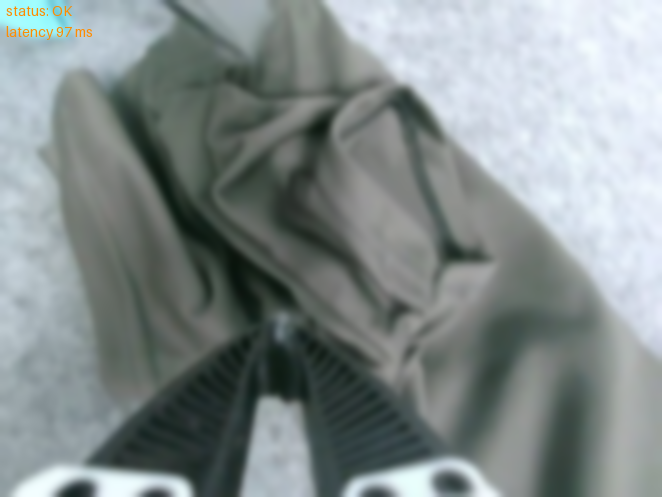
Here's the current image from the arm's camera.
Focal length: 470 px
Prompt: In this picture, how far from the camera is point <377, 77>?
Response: 7.1 inches

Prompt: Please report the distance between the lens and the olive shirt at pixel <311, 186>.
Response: 6.1 inches

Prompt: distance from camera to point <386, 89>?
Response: 6.6 inches

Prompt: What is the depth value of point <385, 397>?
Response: 3.9 inches

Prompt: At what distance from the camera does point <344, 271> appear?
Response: 6.0 inches

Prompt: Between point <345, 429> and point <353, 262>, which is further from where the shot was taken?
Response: Point <353, 262>

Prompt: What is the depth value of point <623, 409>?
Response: 6.6 inches

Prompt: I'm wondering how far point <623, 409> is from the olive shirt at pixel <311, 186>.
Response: 5.4 inches

